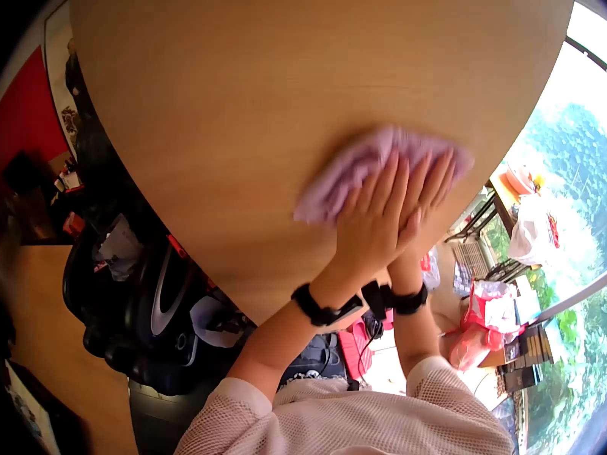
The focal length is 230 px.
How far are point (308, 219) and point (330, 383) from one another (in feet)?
1.194

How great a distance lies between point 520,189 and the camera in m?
1.041

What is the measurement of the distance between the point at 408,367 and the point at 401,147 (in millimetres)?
346

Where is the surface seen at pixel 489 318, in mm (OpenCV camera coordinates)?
(1087, 547, 978)

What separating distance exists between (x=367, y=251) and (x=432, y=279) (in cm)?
137.6

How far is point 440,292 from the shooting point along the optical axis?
4.954 feet

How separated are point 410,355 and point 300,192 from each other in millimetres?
314

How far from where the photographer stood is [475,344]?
1.032 m

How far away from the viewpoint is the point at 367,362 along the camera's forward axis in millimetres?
1217

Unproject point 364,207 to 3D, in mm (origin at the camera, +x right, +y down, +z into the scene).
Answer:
(67, -22, 249)

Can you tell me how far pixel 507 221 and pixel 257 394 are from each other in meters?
1.540

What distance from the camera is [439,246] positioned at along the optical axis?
69.27 inches

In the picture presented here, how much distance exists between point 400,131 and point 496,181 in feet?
4.993

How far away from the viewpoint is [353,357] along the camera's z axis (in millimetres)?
1214

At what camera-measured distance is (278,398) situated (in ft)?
1.270

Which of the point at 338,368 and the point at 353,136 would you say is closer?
the point at 353,136

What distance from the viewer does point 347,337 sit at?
1.283 meters

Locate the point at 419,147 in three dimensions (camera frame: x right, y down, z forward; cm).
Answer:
(10.8, -7.6, 19.1)

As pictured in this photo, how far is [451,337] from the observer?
1293mm
